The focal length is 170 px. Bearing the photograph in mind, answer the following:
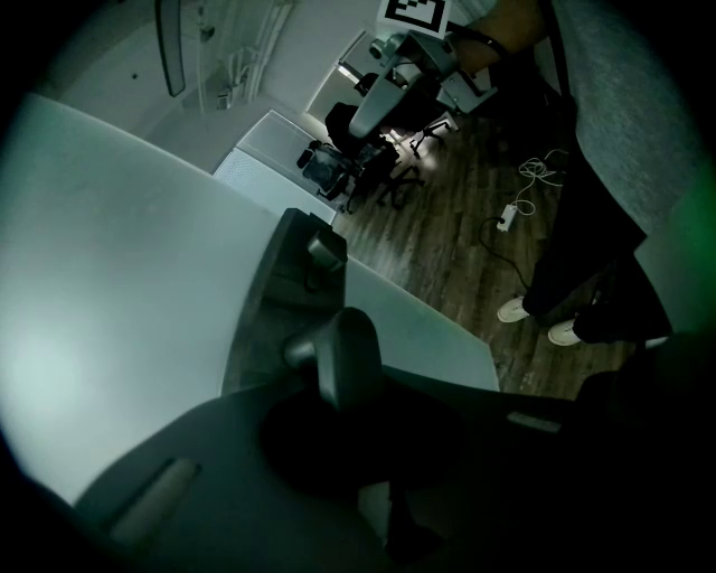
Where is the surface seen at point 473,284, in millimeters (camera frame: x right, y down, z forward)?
(715, 13, 917)

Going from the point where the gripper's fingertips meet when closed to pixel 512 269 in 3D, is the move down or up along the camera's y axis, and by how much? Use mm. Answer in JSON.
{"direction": "up", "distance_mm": 131}

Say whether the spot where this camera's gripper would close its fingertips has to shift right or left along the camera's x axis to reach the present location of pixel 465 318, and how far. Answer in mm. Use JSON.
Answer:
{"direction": "right", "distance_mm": 632}

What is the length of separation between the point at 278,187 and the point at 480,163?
9.327 ft

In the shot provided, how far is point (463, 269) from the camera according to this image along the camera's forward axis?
100.2cm

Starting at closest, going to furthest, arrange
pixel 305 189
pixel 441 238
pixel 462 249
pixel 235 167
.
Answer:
pixel 462 249
pixel 441 238
pixel 235 167
pixel 305 189

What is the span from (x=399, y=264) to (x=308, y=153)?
239.1 centimetres

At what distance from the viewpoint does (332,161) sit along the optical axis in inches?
90.70

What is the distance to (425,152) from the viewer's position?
1774 millimetres

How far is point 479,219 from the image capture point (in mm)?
1015

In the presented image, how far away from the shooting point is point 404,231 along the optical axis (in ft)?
5.130

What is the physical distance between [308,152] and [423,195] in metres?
2.025

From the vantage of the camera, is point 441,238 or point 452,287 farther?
point 441,238

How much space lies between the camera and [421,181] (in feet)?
5.126

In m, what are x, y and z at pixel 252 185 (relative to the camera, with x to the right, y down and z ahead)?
(-1.691, -1.571, 2.226)

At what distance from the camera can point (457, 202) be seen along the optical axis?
121.0cm

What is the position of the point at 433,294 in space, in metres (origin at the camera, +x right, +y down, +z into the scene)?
(0.528, 0.084, 1.109)

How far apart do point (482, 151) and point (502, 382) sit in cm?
189.7

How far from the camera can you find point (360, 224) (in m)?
2.272

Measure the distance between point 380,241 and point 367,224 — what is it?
48.3cm

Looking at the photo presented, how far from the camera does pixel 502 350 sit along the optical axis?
0.670 meters

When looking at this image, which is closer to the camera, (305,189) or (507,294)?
(507,294)

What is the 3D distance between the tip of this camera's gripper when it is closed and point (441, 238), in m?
1.343

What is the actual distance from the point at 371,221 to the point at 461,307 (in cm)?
155.9

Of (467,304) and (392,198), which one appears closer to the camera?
(467,304)

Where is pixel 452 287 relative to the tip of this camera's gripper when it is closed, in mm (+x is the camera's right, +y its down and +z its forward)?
(617, -25, 912)

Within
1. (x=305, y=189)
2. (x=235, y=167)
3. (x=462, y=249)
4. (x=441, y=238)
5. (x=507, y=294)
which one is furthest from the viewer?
(x=305, y=189)
